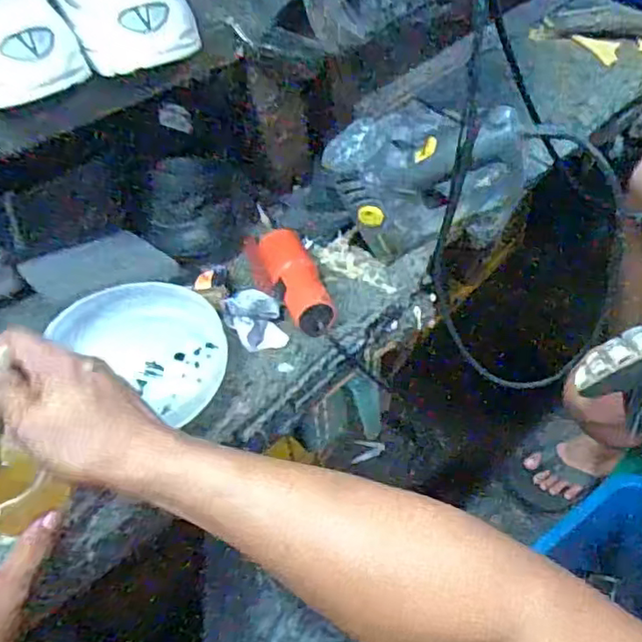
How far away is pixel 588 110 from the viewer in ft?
2.568

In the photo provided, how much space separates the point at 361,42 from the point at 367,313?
232mm

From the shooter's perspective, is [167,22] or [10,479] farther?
[167,22]

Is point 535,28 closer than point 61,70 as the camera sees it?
No

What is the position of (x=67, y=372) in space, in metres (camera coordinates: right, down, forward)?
(-0.147, 0.034, 0.391)

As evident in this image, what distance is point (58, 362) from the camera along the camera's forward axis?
393 millimetres

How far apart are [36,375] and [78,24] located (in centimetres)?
28.3

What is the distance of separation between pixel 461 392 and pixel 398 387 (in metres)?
0.119

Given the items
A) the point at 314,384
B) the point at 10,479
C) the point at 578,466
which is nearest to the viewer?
the point at 10,479

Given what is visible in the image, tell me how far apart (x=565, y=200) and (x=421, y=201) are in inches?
15.51

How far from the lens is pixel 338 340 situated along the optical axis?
0.585m

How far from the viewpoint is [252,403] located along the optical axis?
557 millimetres

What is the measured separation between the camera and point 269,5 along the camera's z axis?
595 mm

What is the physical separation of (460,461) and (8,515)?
0.778 m

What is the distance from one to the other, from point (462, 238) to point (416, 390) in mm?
438

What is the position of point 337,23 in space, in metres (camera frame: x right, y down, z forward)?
(0.018, -0.236, 0.523)

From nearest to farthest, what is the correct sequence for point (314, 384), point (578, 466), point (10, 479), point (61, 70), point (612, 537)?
point (10, 479), point (61, 70), point (314, 384), point (612, 537), point (578, 466)

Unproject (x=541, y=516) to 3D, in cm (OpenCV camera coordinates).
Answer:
(40.1, 35.6, 102.1)

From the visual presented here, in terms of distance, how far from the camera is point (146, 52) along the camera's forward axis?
519 millimetres

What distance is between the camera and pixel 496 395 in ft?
3.471

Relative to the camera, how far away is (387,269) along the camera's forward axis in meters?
0.659

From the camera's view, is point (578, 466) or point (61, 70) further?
point (578, 466)

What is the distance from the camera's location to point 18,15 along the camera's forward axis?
47.5 centimetres
